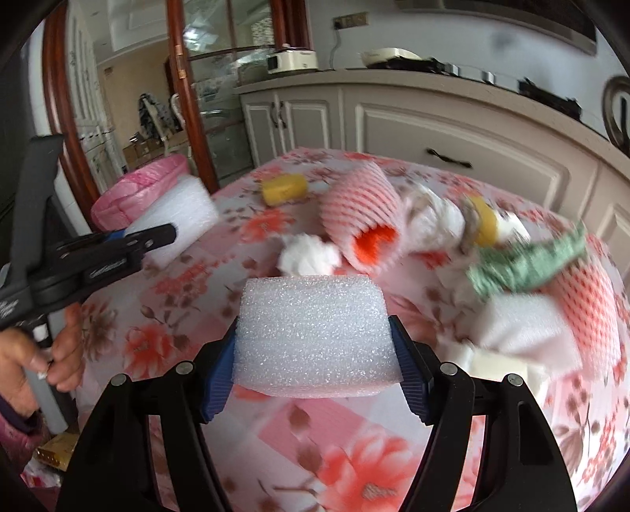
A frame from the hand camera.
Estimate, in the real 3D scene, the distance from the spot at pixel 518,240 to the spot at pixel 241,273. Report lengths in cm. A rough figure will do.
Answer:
31 cm.
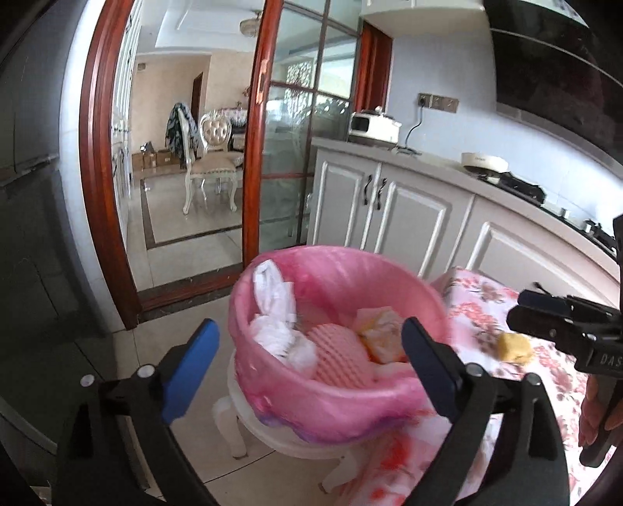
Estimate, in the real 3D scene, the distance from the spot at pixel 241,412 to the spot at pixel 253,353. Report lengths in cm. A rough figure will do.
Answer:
21 cm.
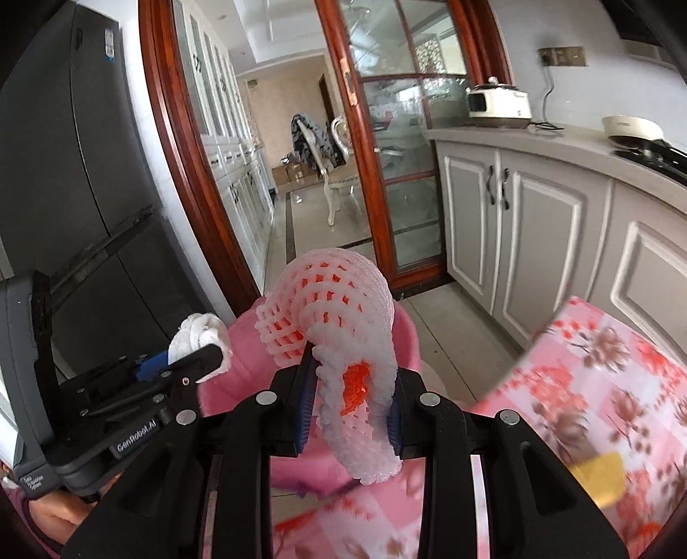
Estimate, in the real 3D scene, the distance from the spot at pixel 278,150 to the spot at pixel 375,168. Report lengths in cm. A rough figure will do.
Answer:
461 cm.
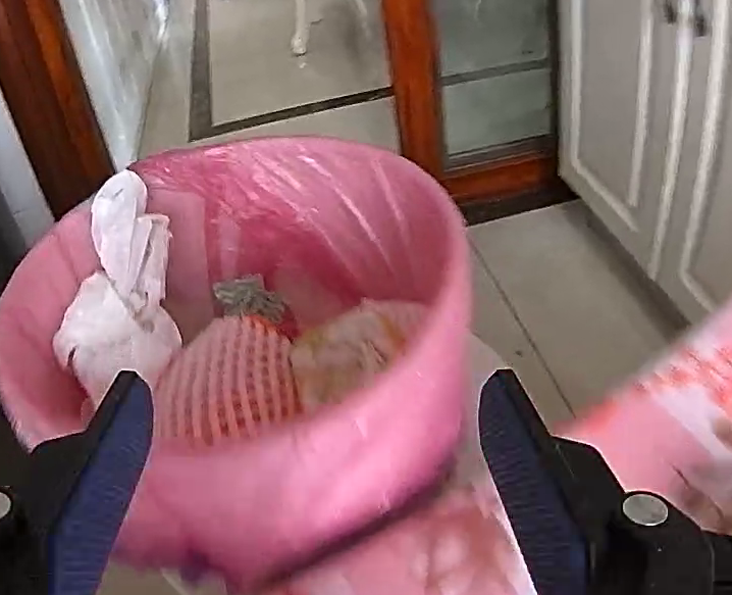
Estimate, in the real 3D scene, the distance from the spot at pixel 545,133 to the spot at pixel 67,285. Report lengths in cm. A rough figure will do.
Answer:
132 cm.
